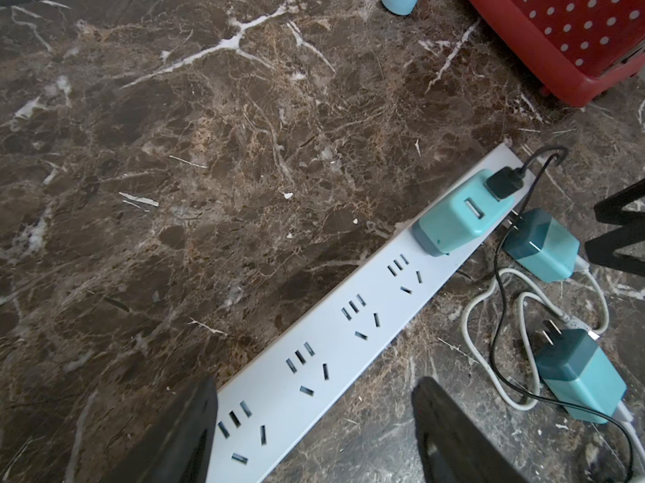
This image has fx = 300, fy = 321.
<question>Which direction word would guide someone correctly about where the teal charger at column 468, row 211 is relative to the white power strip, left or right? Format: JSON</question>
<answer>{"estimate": "right"}</answer>
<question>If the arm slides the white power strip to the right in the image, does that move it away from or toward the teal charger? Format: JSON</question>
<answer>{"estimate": "toward"}</answer>
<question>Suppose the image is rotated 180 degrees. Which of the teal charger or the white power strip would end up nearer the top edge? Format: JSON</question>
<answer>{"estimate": "the white power strip"}</answer>
